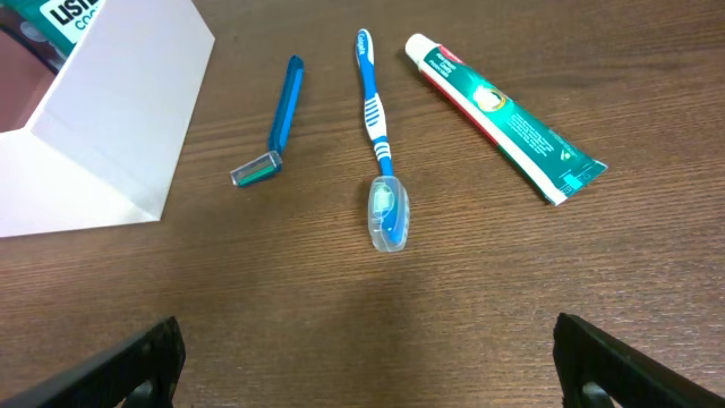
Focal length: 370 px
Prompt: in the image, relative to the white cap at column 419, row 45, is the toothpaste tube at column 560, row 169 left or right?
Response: right

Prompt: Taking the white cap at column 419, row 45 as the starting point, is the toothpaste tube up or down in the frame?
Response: down

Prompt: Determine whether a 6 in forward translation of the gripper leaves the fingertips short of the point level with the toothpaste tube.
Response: no

